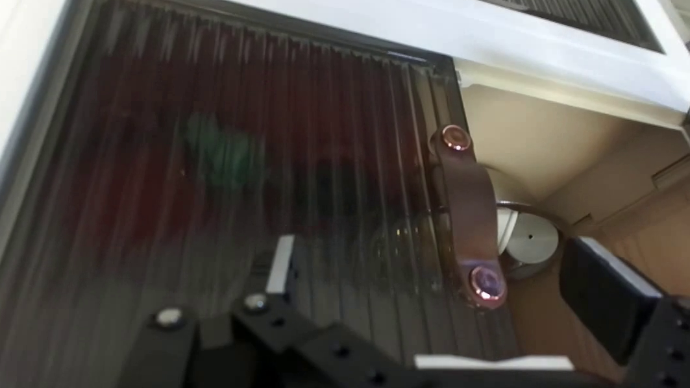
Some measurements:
larger camera distance point (385, 210) or point (115, 329):
point (385, 210)
depth at point (163, 369):
3.6 inches
point (10, 237) camera distance:
6.2 inches
measured depth of point (601, 62):
12.9 inches
point (160, 176) observed depth:
7.4 inches
